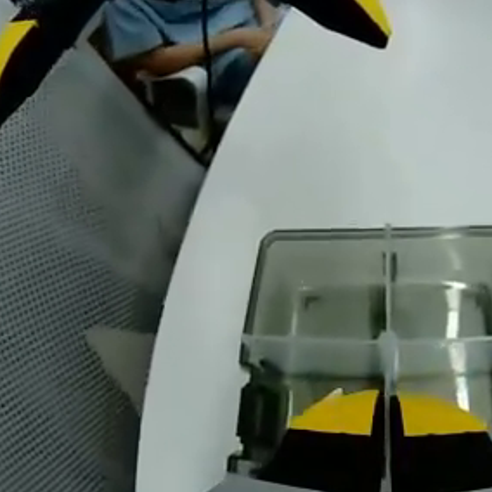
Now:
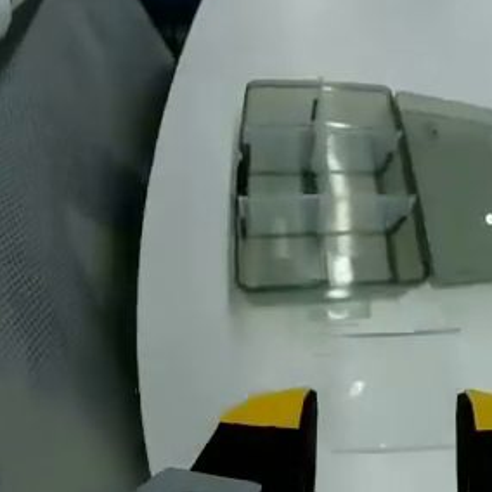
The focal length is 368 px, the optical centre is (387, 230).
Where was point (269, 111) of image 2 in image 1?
[308, 274]
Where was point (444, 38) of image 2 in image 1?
out of view
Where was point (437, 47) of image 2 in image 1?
out of view
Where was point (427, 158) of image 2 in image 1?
out of view
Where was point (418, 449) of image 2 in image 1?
out of view
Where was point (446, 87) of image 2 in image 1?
out of view
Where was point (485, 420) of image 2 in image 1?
on the gripper
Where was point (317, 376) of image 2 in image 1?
out of view
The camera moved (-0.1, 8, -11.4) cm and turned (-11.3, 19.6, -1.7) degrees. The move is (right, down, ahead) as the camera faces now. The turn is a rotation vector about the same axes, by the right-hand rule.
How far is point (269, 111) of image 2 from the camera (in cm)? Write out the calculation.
Match in image 1: (308, 274)
Lens distortion: too large to triangulate
Depth by eye: about 27.3 cm
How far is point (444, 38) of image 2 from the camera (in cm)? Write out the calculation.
Match in image 1: out of view, so can't triangulate
Depth by eye: about 41.3 cm
